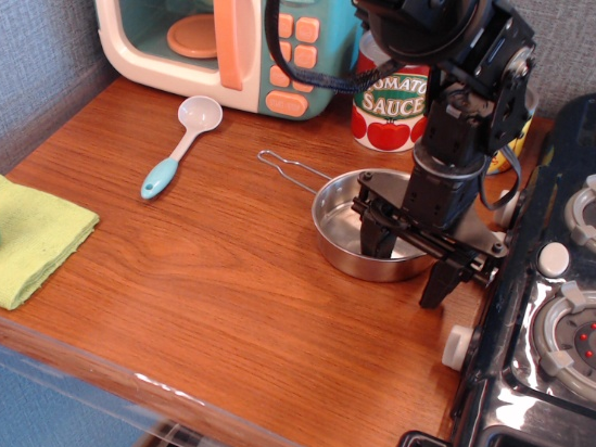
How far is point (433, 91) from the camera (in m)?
0.354
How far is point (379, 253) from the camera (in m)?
0.452
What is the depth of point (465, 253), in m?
0.398
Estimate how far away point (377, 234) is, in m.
0.429
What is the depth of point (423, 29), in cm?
24.1
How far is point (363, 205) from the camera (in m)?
0.438
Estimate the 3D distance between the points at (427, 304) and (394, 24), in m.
0.231
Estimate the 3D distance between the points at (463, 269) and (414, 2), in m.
0.210
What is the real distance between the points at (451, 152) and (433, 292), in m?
0.105
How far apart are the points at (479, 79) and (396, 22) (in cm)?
7.5
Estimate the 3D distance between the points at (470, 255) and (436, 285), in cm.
3.1
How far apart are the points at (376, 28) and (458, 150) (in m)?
0.102
